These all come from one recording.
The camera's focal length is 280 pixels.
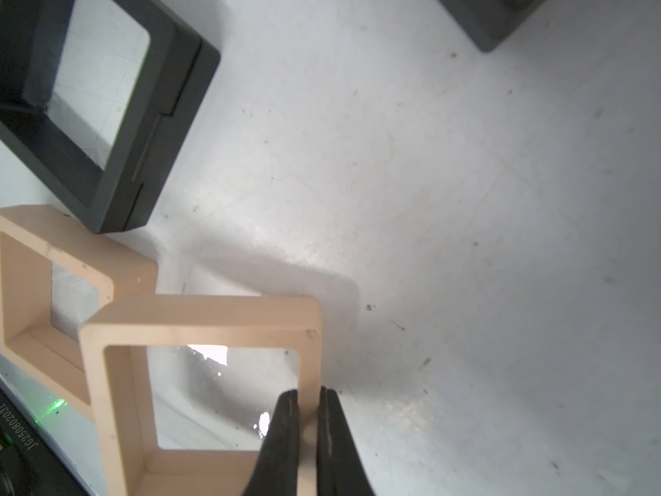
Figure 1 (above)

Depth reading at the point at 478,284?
Approximately 3.3 in
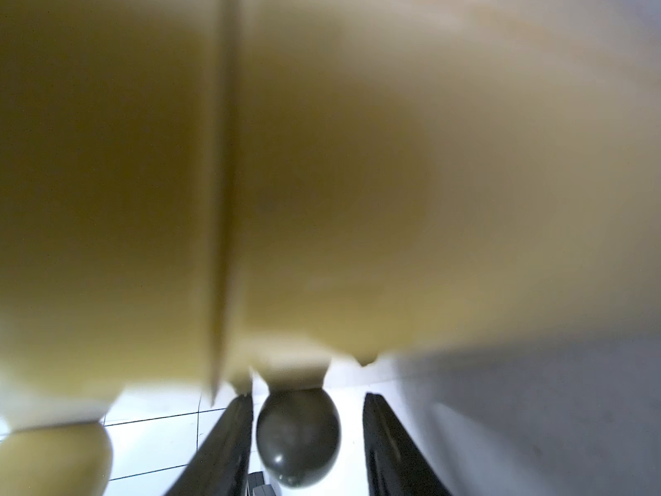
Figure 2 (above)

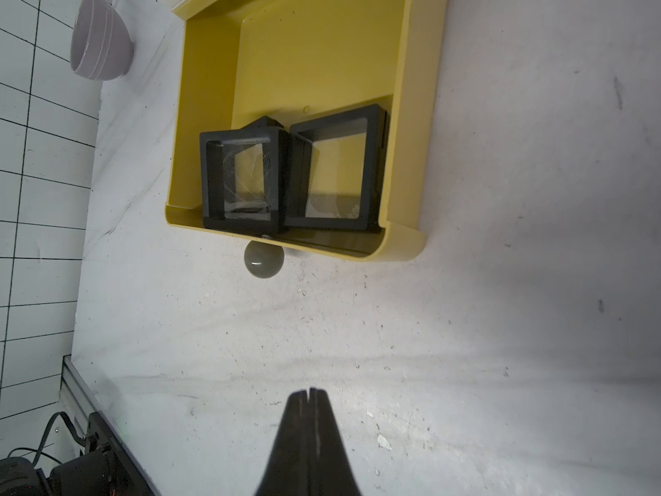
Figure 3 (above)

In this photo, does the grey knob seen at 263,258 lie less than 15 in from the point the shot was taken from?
Yes
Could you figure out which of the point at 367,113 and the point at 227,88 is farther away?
The point at 227,88
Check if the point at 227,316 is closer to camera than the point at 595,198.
No
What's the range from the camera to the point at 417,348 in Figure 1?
Approximately 3.6 in
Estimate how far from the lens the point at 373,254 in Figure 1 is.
Approximately 3.5 in
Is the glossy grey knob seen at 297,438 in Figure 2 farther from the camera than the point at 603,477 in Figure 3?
No
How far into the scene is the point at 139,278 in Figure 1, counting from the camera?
Approximately 4.0 in
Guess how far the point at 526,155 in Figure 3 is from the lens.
Approximately 5.7 in
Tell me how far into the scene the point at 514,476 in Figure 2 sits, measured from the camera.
Approximately 2.5 in
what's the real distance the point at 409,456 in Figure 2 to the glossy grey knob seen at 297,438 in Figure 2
Approximately 1.3 in
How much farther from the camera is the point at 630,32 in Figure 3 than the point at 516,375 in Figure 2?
2.6 in
